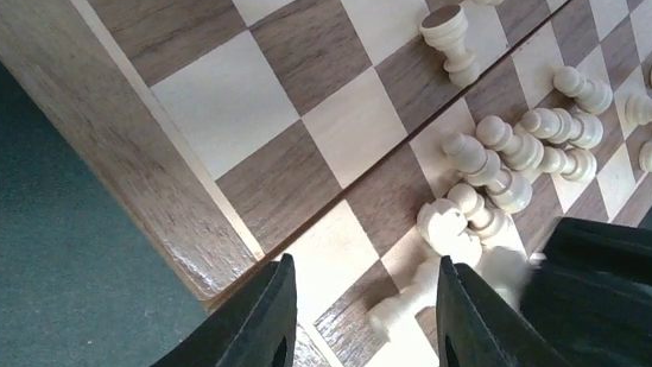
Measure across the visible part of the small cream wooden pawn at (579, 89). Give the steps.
Real span ≈ 2.9 cm
Edges: (554, 77), (610, 104)
Span in the image = √((610 - 554)² + (104 - 77)²) = 62 px
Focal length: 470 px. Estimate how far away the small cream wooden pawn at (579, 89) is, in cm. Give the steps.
Depth = focal length · real span / span in the image = 470 · 2.9 / 62 = 22.0 cm
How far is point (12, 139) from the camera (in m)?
0.120
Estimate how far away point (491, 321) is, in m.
0.066
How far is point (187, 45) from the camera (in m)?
0.120
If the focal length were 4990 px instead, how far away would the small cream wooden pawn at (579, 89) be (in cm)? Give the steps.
Depth = focal length · real span / span in the image = 4990 · 2.9 / 62 = 233.4 cm
